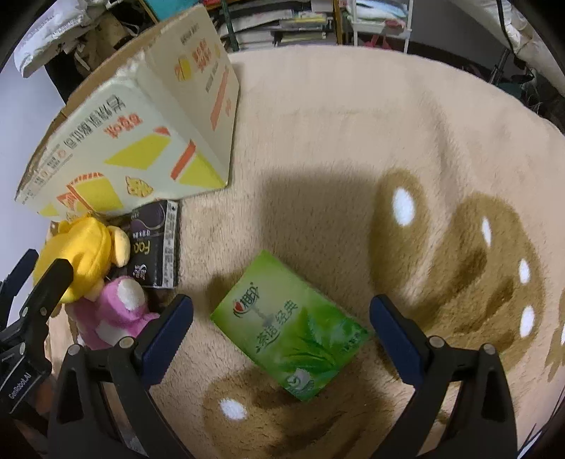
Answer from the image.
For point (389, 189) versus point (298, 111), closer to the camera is point (389, 189).
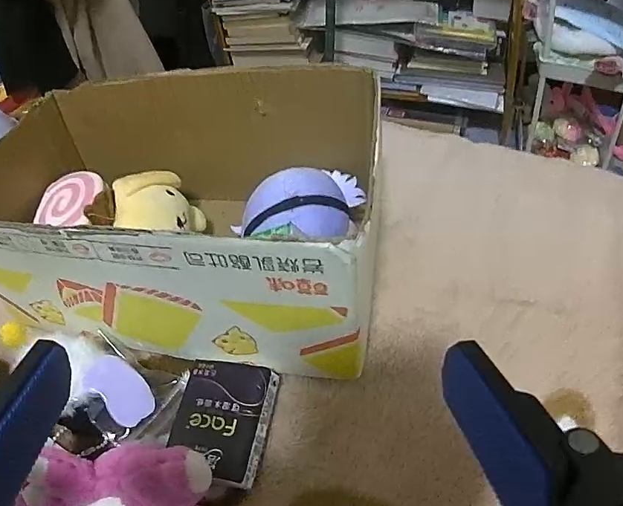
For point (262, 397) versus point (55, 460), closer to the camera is point (55, 460).
